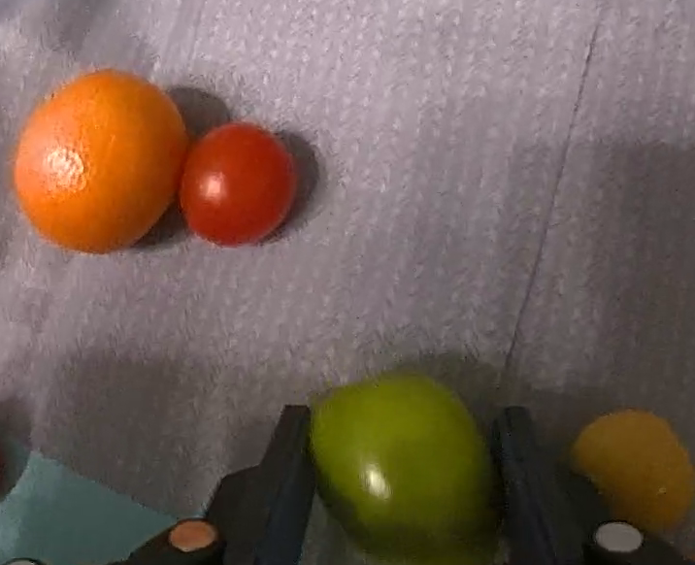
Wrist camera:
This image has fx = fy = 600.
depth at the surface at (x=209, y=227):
13.5 cm
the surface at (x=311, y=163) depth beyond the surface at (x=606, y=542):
7.7 cm
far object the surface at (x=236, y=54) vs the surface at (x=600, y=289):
The surface at (x=236, y=54)
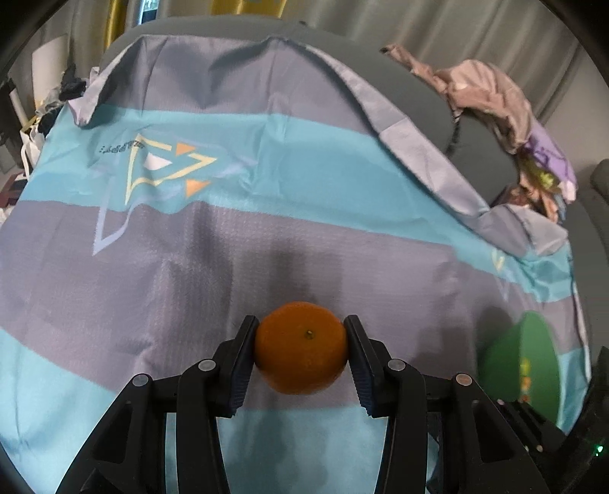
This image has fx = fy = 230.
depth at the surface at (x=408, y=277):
22.8 cm
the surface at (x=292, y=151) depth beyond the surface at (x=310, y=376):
22.5 cm
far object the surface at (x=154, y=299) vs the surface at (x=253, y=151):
The surface at (x=253, y=151)
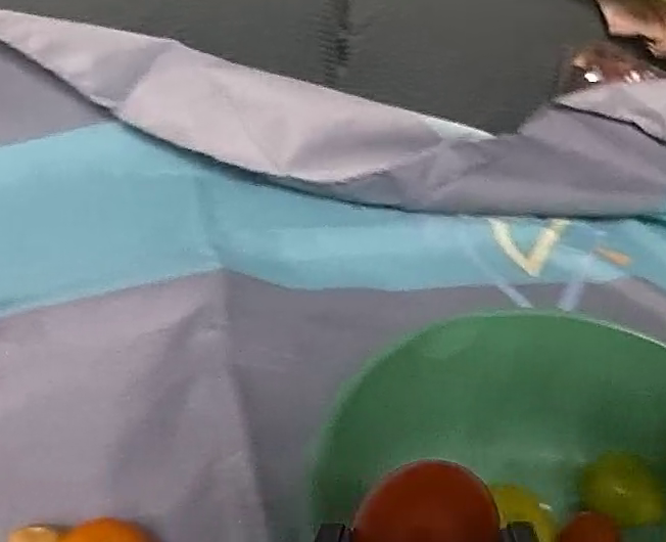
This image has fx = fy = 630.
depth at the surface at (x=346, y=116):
48.4 cm
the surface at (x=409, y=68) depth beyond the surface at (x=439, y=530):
45.0 cm
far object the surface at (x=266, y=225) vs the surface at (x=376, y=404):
The surface at (x=266, y=225)
